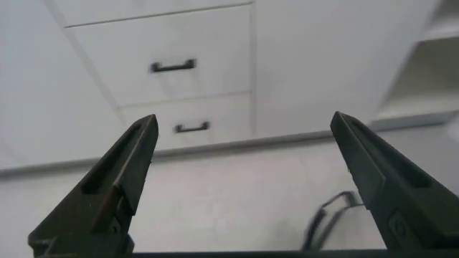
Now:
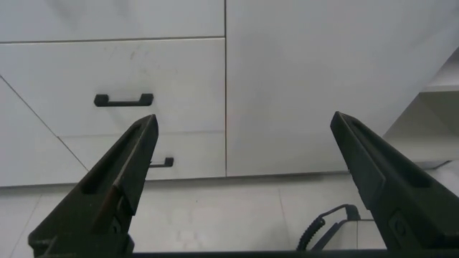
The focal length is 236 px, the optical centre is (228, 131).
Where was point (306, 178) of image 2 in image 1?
[324, 138]
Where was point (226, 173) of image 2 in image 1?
[254, 135]
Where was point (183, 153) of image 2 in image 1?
[217, 117]
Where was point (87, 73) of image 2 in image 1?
[146, 44]
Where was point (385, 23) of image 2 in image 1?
out of view
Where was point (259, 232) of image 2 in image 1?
[287, 185]
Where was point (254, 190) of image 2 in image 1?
[278, 152]
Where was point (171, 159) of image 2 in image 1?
[206, 123]
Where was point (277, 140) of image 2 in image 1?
[296, 97]
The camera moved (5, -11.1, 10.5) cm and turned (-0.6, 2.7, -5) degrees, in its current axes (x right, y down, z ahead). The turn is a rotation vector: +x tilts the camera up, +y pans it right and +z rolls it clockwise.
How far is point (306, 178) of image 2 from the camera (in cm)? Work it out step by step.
Same point in image 1: (324, 138)
Lens distortion: small
With the camera's turn undone = (324, 138) rotated by (0.6, -2.7, 5) degrees = (310, 143)
Parallax in y = 143 - 178 = -35 px
Pixels from centre = 143 - 131 = 12 px
Depth = (focal length * move down - pixels from centre * move ahead) / parallax = (236 * (-11.1) - 12 * 10.5) / (-35) = (-2619.6 - 126) / (-35) = -2745.6 / (-35) = 78.4 cm
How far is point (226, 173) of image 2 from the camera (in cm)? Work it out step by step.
Same point in image 1: (254, 135)
Lens distortion: small
With the camera's turn undone = (254, 135) rotated by (0.6, -2.7, 5) degrees = (242, 134)
Parallax in y = 134 - 173 = -39 px
Pixels from centre = 134 - 131 = 3 px
Depth = (focal length * move down - pixels from centre * move ahead) / parallax = (236 * (-11.1) - 3 * 10.5) / (-39) = (-2619.6 - 31.5) / (-39) = -2651.1 / (-39) = 68.0 cm
